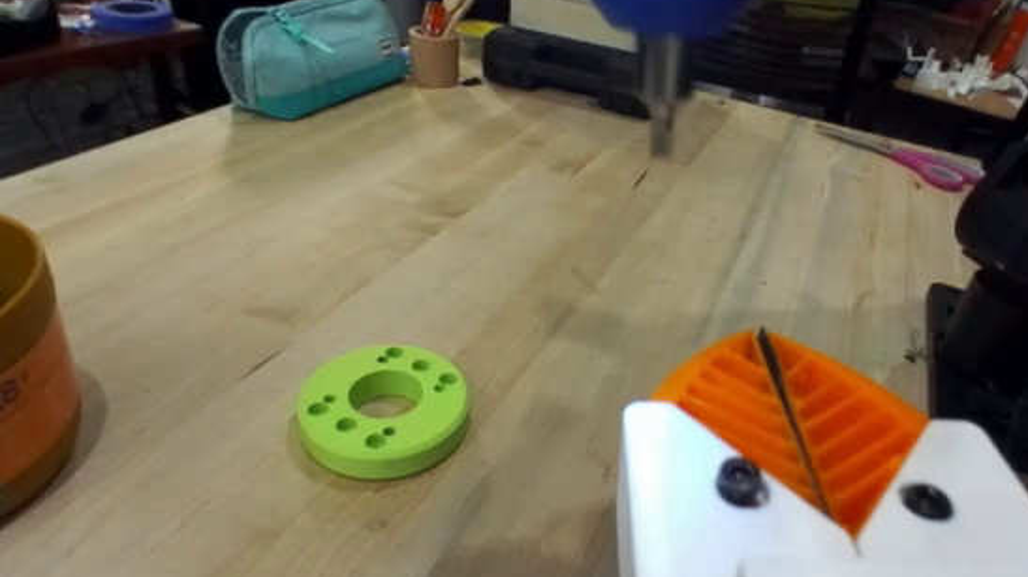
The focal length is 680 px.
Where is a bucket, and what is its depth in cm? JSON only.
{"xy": [29, 378], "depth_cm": 28.7}
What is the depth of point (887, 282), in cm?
57.5
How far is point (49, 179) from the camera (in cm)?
53.3
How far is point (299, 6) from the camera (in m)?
0.694
